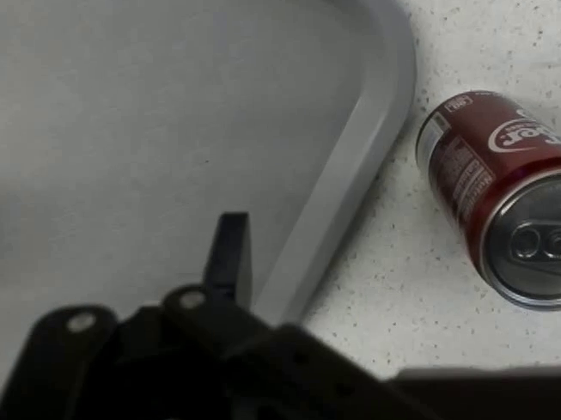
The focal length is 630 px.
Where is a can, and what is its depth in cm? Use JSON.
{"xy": [519, 185], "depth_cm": 20.6}
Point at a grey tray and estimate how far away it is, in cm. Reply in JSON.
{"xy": [99, 65], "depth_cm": 28.5}
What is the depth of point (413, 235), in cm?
32.5
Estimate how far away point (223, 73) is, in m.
0.289
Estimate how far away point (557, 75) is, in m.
0.299
